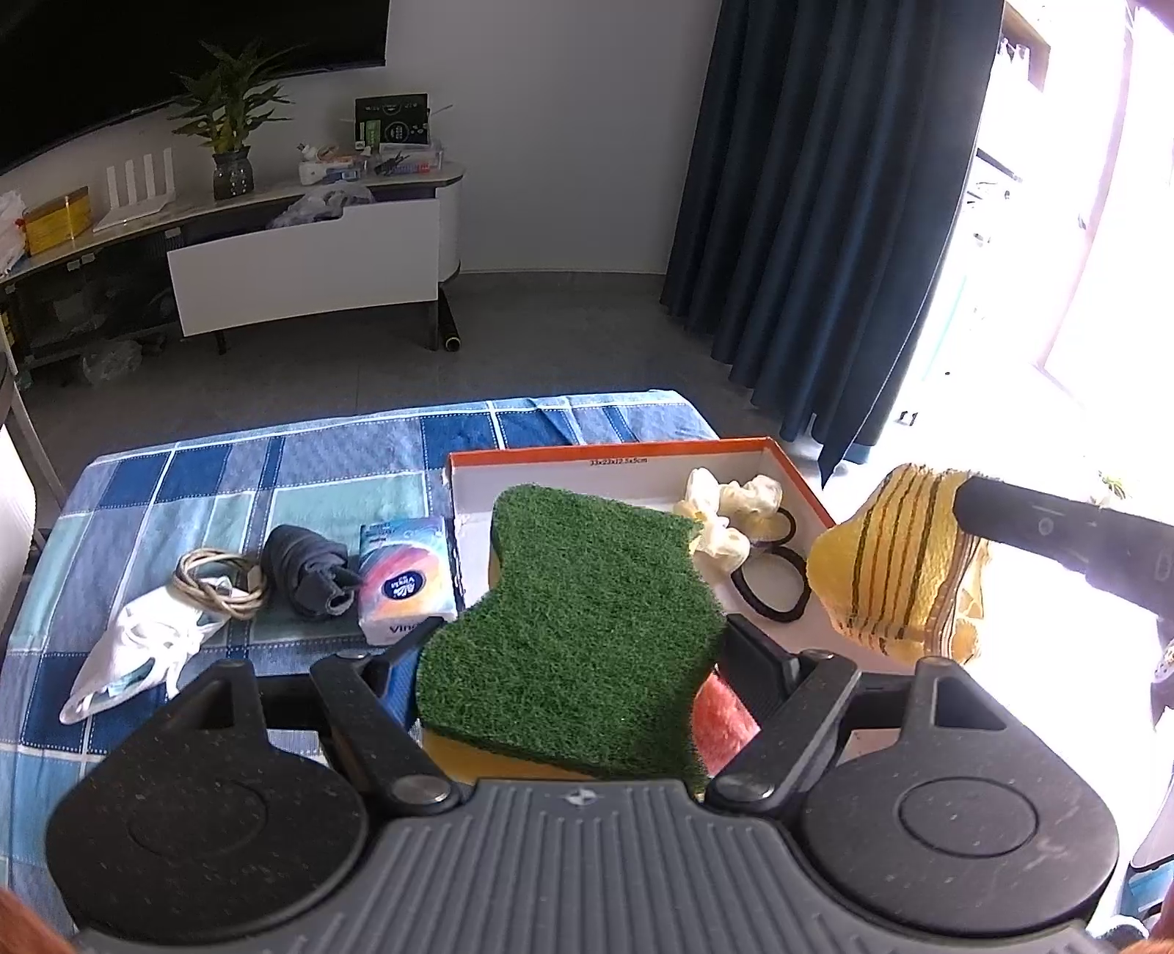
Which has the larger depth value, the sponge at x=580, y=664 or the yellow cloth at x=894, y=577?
yellow cloth
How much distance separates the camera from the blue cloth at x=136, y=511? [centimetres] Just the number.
31.1
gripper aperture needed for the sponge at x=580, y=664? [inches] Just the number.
2.3
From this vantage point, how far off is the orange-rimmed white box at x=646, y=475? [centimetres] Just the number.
36.1
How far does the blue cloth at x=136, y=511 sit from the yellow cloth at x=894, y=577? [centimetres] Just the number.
46.8
